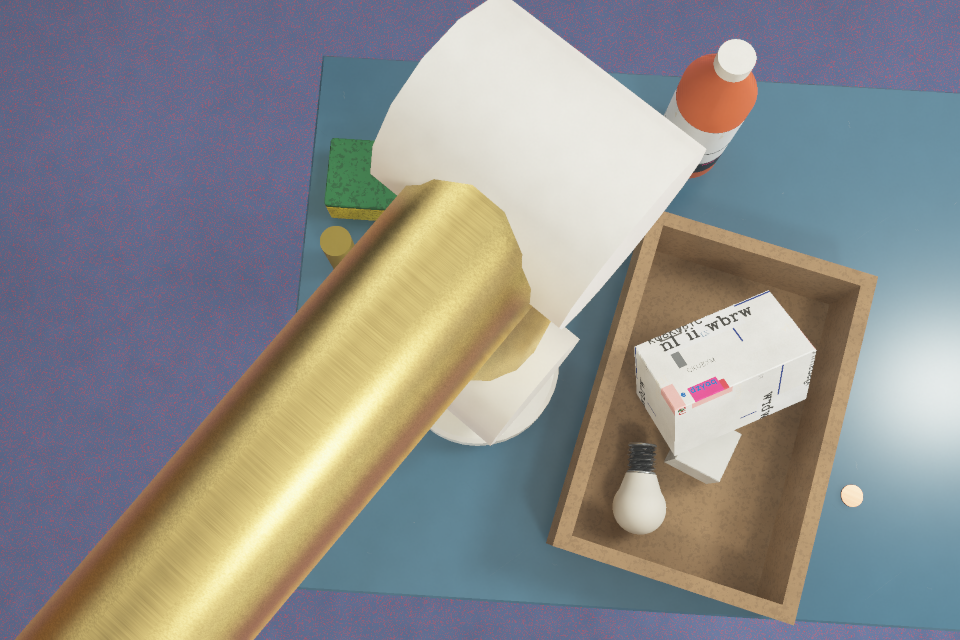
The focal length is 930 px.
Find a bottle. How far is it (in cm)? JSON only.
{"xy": [715, 99], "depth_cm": 75.1}
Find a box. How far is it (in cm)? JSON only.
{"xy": [723, 371], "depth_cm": 72.9}
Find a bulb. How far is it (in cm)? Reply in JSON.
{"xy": [640, 493], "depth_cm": 78.5}
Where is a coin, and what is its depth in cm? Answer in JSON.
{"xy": [851, 495], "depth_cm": 82.8}
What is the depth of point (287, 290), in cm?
182.9
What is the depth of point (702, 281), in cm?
86.7
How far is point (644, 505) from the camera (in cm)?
78.0
